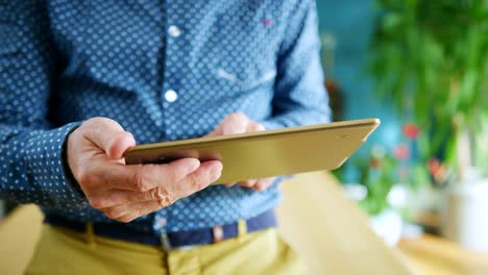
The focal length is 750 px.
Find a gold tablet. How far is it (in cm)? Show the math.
Location: (265, 150)
Endpoints: (125, 160), (365, 140)
Apparent size = √((365 - 125)² + (160 - 140)²) = 241 px
True size ≈ 22.5 cm
Depth = focal length × true size / apparent size = 750 × 22.5 / 241 = 70.0 cm
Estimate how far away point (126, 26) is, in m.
0.869
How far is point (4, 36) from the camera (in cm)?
85.9
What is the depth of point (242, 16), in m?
0.905
